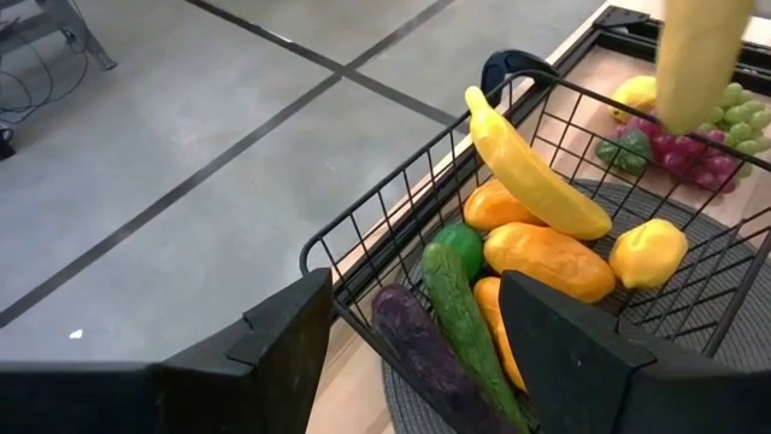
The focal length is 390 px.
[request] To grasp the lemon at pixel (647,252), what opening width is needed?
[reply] 6.2 centimeters
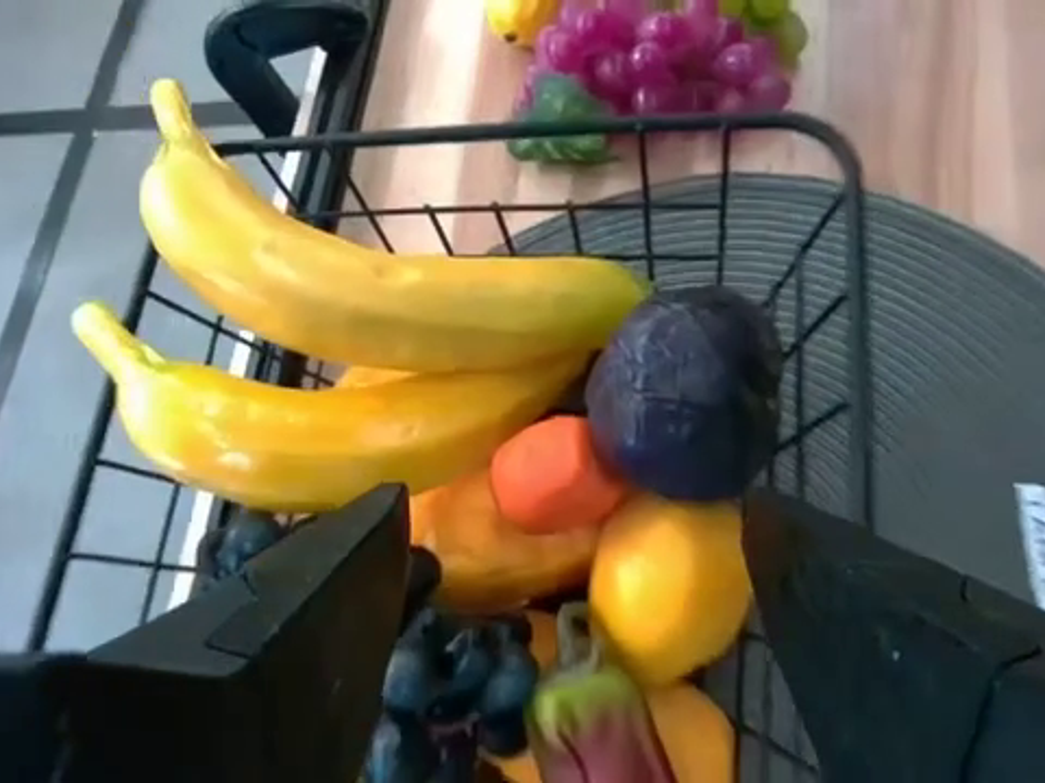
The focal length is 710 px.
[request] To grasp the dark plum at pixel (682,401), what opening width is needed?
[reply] 5.3 centimeters
